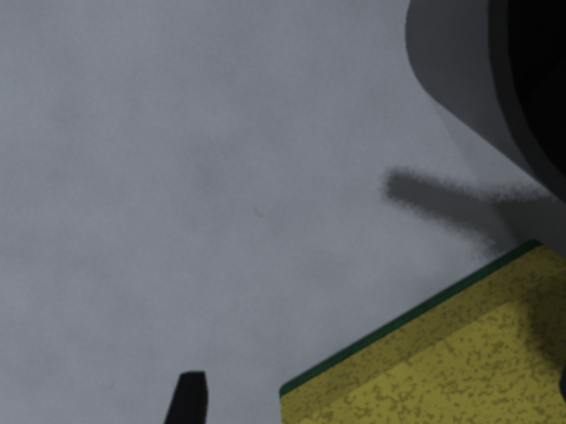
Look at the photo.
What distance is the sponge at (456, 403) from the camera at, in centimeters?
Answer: Close to 18.5 cm.
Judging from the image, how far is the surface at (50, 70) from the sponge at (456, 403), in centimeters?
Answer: approx 16.6 cm
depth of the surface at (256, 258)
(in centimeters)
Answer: 20.1 cm.
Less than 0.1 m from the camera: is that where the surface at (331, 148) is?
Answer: nope
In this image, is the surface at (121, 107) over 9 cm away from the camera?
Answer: yep
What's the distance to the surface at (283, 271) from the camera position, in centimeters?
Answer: 20.2 cm or so.
